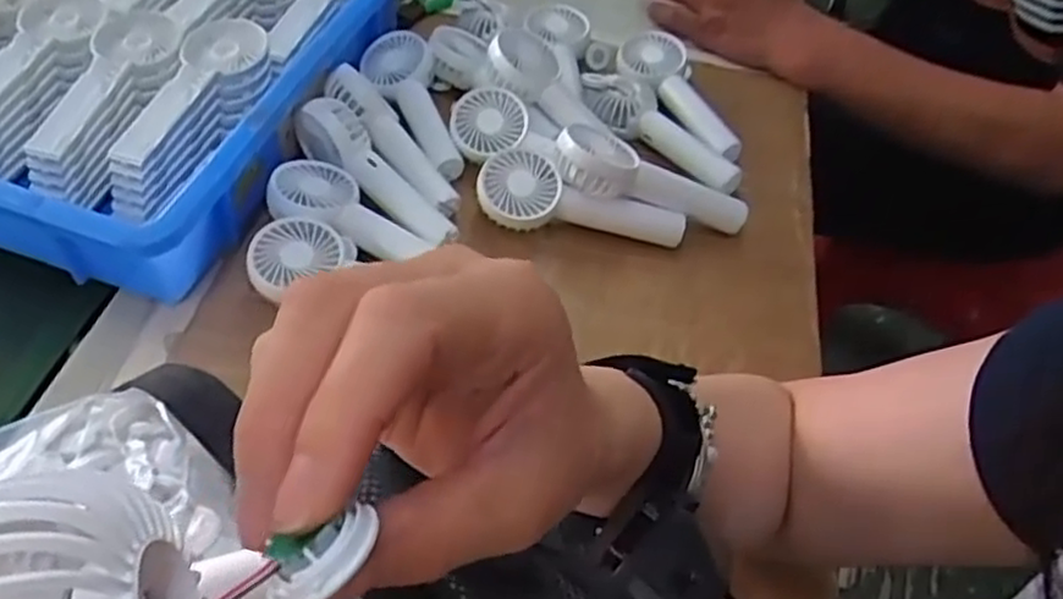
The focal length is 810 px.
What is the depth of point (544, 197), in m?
0.54
